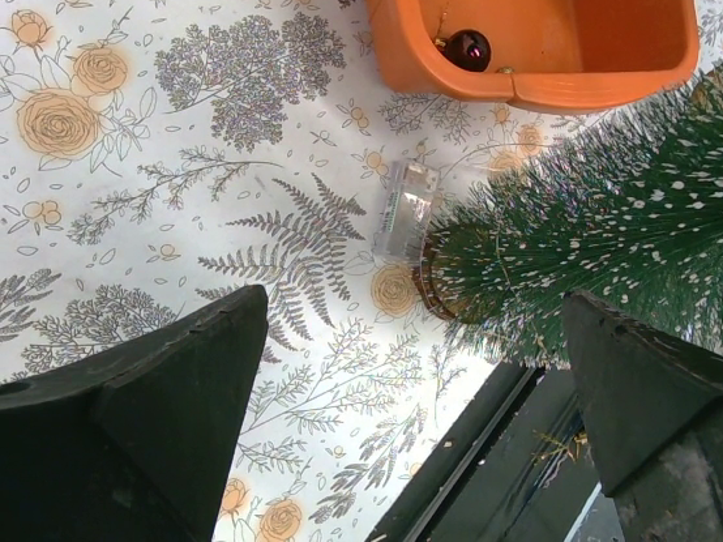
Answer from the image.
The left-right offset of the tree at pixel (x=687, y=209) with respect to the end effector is 3.4 in right.
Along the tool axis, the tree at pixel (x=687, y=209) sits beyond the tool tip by 1.1 in.
